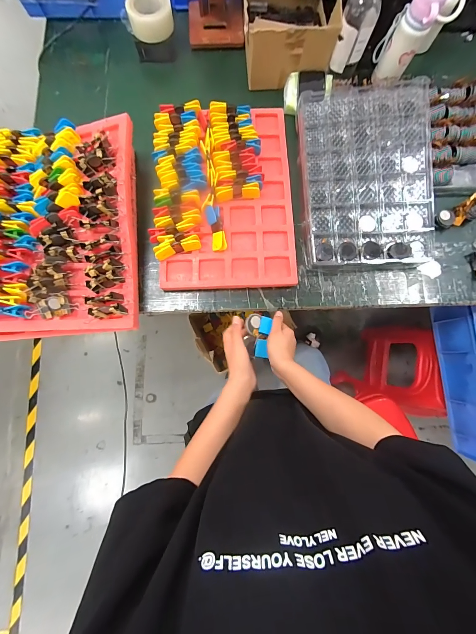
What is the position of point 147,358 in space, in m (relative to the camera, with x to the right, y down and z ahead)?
(-0.461, 0.203, 1.380)

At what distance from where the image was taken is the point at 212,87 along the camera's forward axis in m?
0.797

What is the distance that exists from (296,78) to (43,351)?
5.114 feet

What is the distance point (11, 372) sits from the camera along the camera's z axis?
136.2 cm

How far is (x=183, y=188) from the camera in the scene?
659mm

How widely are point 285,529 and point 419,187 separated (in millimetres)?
771

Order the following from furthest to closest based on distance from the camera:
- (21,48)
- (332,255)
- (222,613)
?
(21,48) → (332,255) → (222,613)

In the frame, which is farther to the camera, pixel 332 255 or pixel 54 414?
pixel 54 414

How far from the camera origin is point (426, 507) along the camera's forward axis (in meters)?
0.249

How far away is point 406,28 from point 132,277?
0.895 meters

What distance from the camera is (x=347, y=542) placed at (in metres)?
0.230

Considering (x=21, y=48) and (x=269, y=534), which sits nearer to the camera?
(x=269, y=534)

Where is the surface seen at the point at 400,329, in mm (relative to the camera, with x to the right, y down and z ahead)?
(851, 57, 1457)

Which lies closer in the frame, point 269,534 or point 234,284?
point 269,534

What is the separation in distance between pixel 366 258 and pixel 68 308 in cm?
70.7

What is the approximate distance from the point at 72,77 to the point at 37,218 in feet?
1.601

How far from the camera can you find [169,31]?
2.398 feet

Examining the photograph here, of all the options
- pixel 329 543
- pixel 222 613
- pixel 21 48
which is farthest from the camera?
pixel 21 48

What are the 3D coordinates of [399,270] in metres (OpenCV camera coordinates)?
(0.408, -0.122, 0.697)

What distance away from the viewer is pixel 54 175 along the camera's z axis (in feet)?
1.962

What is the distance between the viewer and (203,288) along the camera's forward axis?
66.1cm

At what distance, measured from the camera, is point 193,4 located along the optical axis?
30.79 inches

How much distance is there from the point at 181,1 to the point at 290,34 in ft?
1.409
